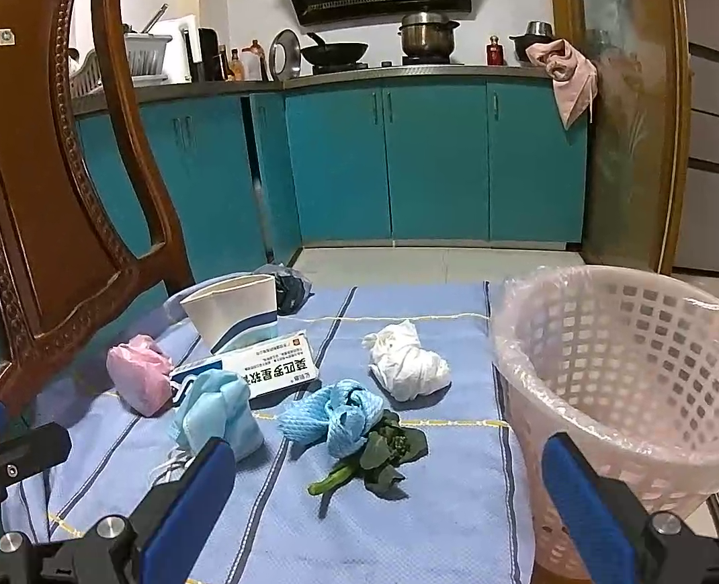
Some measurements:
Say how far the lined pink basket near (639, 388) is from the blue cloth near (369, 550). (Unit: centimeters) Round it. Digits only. 38
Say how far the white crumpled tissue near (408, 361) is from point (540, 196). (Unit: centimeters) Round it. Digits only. 155
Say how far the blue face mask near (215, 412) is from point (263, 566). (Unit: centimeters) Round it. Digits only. 10
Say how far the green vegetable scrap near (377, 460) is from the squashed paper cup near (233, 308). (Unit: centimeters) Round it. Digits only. 19
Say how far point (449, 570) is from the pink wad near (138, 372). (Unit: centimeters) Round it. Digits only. 30
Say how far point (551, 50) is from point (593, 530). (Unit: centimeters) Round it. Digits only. 182
